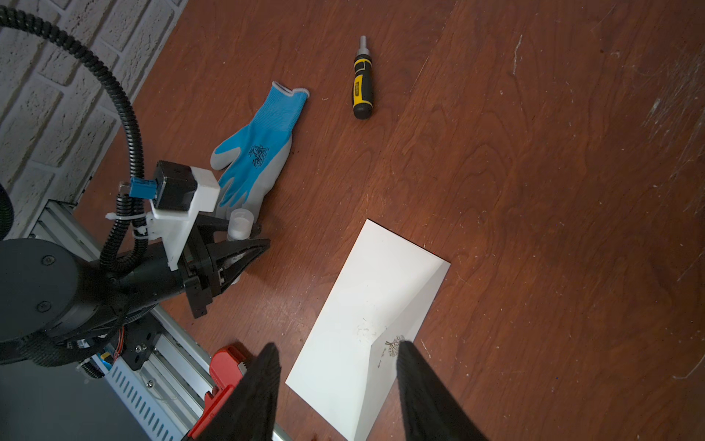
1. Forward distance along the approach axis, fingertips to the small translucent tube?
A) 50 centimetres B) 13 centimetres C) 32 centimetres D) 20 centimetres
D
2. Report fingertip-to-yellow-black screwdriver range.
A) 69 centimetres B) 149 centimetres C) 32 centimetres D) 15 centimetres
C
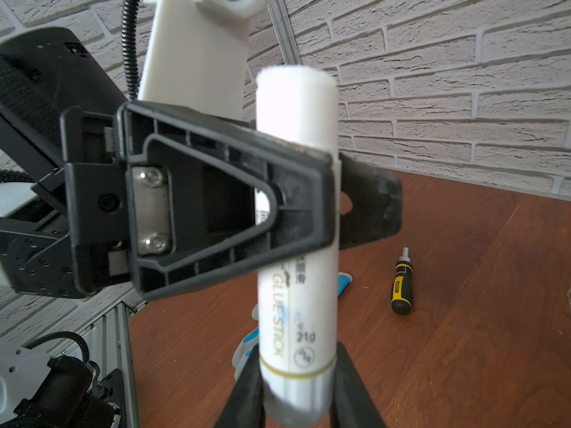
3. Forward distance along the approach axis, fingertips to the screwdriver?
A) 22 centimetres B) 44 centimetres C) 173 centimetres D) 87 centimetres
A
